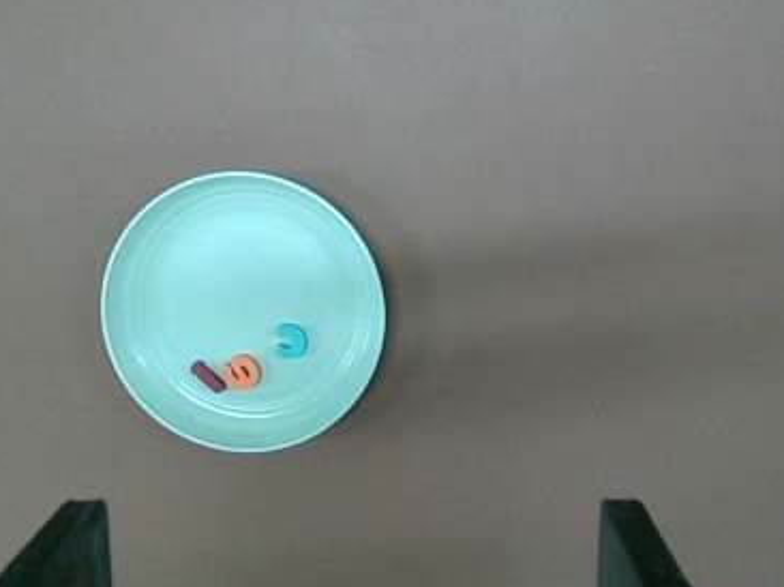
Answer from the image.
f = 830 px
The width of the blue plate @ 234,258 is 0.198 m.
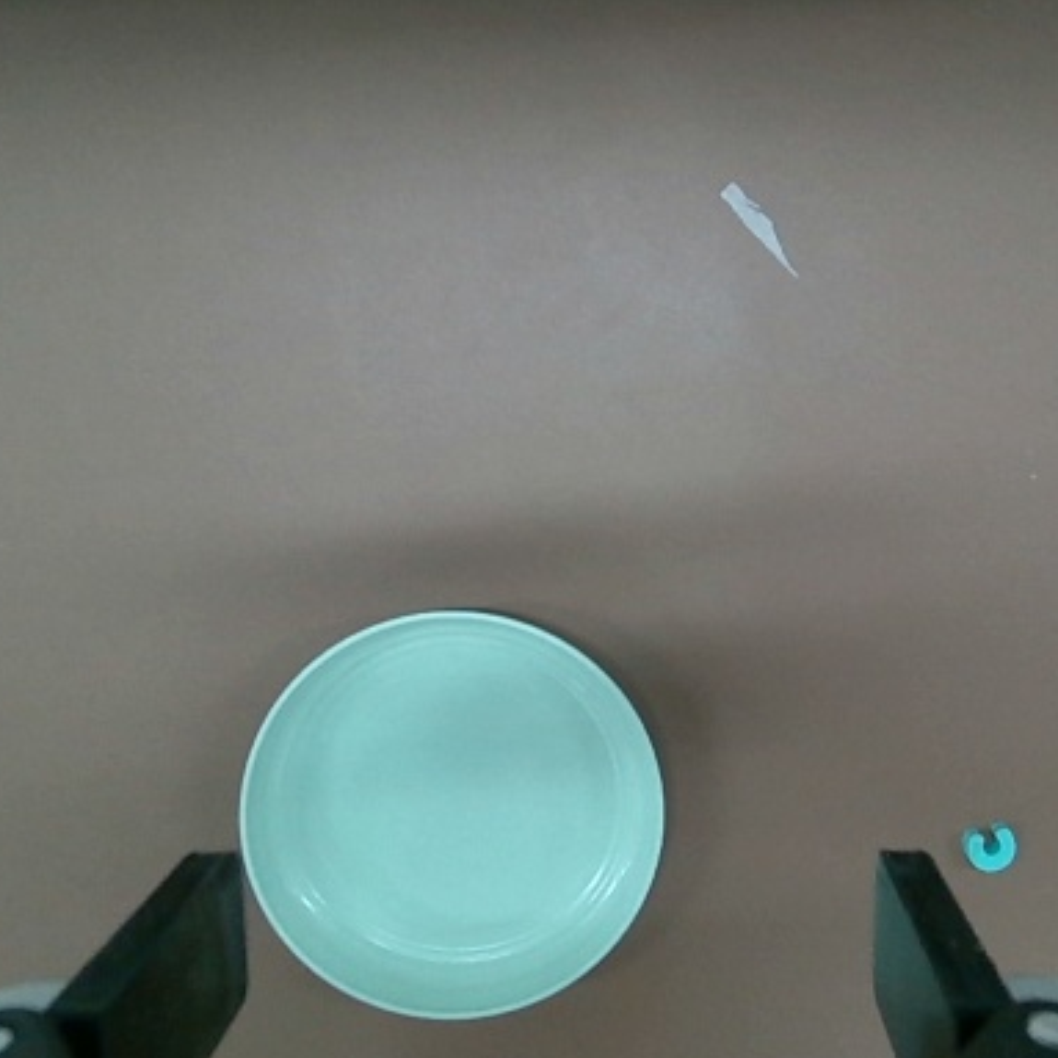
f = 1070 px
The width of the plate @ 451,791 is 0.197 m.
